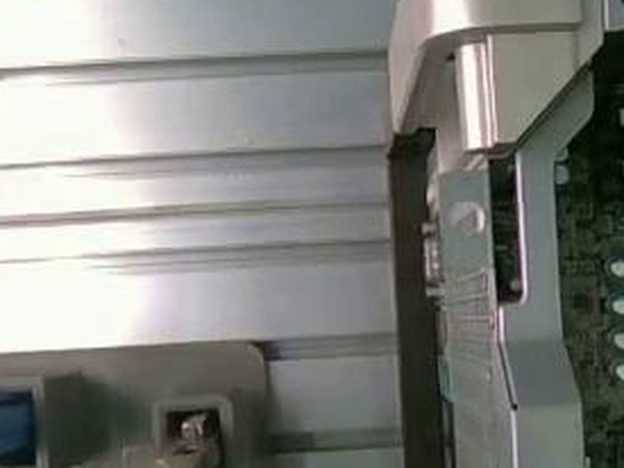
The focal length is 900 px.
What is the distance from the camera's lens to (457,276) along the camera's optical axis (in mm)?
285

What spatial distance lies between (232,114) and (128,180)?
5.2 centimetres

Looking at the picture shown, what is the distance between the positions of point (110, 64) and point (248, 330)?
4.91 inches

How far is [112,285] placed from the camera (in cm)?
38.1

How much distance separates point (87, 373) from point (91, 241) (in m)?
0.055

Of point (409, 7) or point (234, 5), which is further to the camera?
point (234, 5)

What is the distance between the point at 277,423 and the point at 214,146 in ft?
0.390

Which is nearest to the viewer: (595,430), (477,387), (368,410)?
(477,387)

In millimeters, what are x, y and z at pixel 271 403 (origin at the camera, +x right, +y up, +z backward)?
(-17, -72, -374)

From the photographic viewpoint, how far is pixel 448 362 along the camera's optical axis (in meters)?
0.325

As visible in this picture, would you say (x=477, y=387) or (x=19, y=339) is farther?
(x=19, y=339)

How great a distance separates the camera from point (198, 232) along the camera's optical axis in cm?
38.2

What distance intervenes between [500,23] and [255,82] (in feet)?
0.612

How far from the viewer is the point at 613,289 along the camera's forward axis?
35.3 centimetres

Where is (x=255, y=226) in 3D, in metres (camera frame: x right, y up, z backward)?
(-0.023, 0.002, -0.381)

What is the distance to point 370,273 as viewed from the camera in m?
0.377

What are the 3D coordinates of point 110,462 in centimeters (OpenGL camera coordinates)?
(-8.4, -9.5, -36.8)

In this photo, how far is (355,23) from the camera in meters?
0.387

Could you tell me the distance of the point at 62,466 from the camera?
0.342m

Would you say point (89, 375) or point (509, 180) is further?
point (89, 375)

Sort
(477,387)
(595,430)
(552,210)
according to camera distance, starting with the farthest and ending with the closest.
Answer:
(595,430)
(477,387)
(552,210)

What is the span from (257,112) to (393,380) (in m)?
0.126

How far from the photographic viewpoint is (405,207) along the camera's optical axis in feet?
1.182
